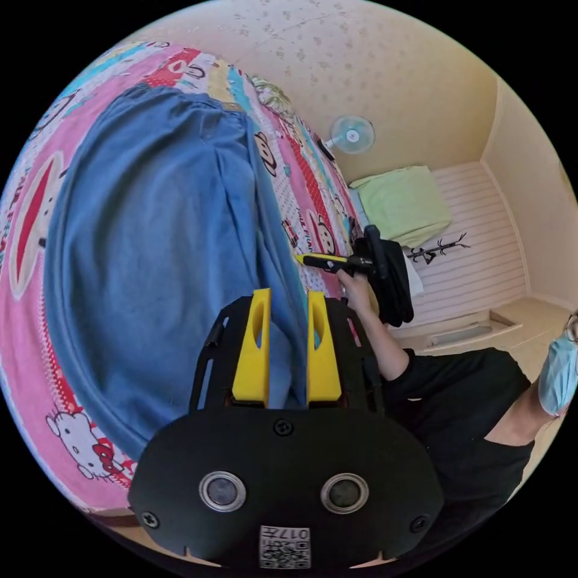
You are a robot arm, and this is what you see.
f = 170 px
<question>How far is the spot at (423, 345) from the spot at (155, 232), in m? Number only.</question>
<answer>2.203</answer>
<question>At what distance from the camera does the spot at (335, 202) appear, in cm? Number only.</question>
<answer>78.2</answer>
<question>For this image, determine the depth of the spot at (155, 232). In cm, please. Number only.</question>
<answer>13.8</answer>
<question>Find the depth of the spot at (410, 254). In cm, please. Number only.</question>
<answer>180.8</answer>
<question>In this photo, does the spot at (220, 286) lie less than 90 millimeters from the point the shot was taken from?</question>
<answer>nope</answer>
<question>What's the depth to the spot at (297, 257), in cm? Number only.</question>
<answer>38.2</answer>
